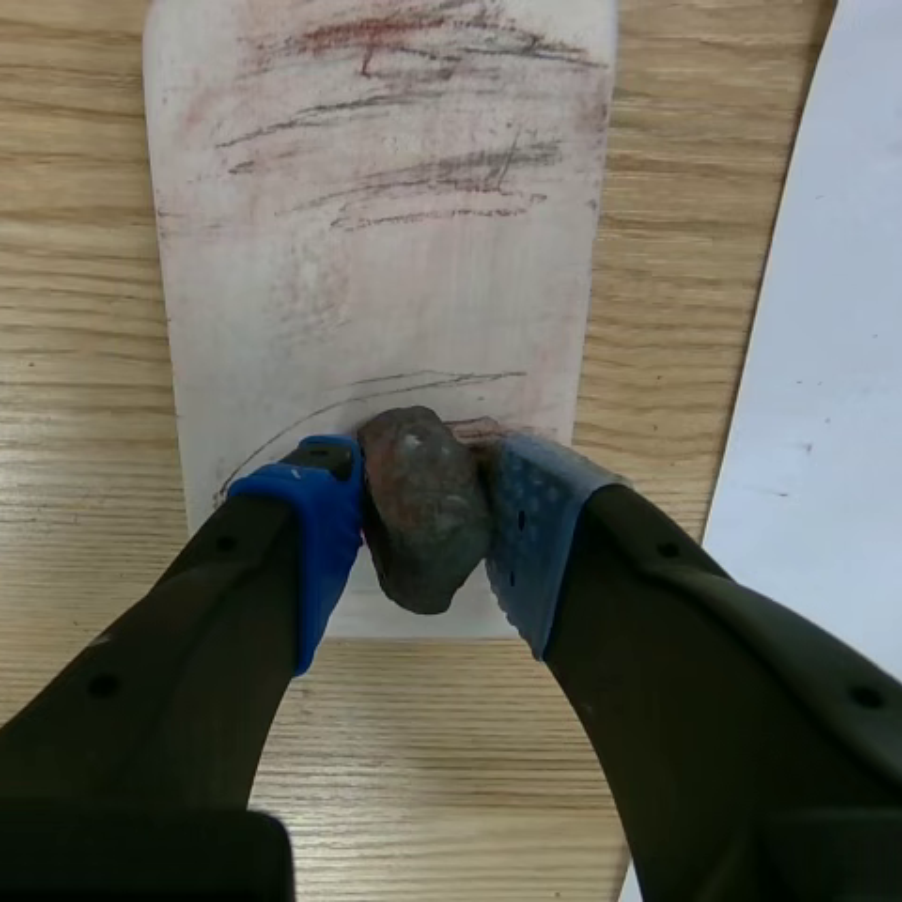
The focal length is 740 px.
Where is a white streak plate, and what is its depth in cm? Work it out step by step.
Position in the image: (314, 282)
Edge pixels: (162, 264), (589, 264)
Apparent span = 589 - 162 = 427 px
Actual span ~ 5.7 cm
Distance = focal length * actual span / apparent span = 740 * 5.7 / 427 = 9.9 cm
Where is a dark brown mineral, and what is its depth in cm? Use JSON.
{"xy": [423, 506], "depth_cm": 11.2}
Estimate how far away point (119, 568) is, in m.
0.138
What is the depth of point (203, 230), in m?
0.097
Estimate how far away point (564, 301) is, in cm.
10.0
